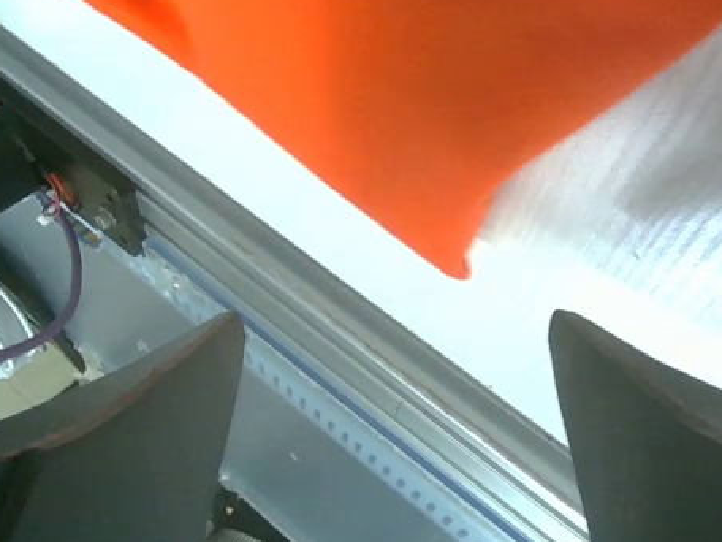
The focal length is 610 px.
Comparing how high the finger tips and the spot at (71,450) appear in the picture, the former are higher.
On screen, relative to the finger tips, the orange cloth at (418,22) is higher.
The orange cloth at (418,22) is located 67 millimeters from the end effector's fingertips.
